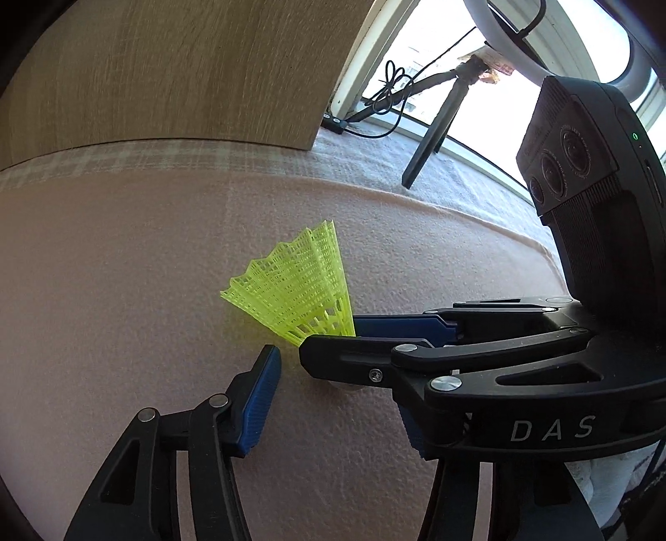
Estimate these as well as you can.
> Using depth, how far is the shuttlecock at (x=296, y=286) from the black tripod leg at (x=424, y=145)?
227 mm.
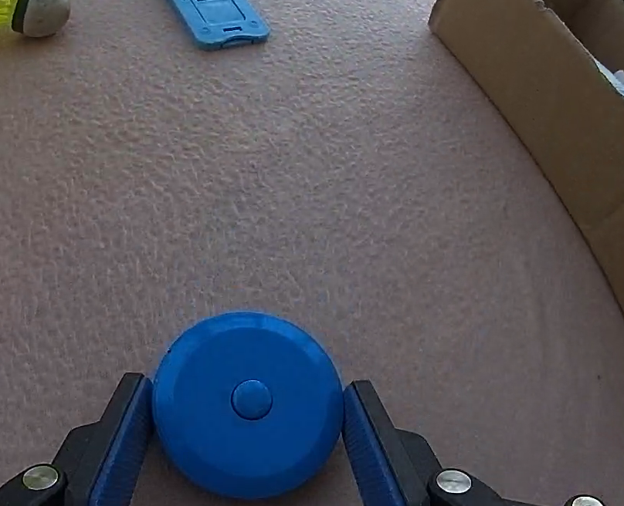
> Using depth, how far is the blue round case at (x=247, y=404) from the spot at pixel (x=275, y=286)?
47 mm.
